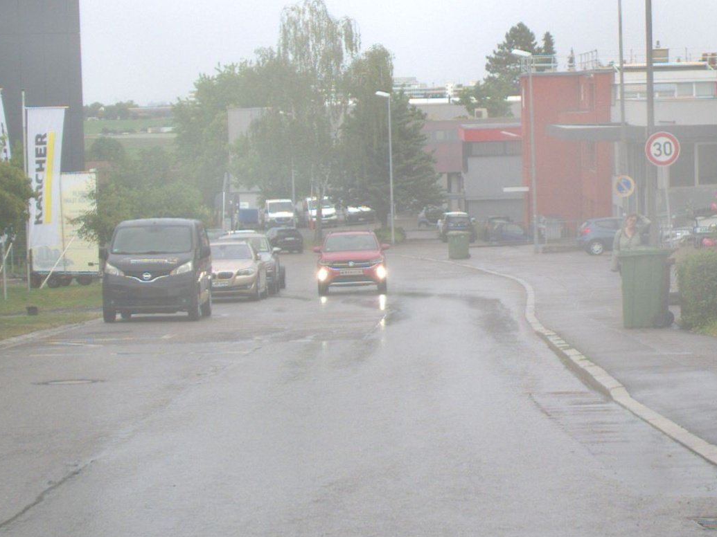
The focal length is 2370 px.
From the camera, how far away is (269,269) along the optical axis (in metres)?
55.9

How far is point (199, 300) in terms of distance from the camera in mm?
41529

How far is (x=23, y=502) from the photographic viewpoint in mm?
13335

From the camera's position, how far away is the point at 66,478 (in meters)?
14.7

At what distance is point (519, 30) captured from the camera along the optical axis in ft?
137

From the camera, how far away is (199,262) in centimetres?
4150

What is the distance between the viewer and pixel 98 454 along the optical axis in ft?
52.8
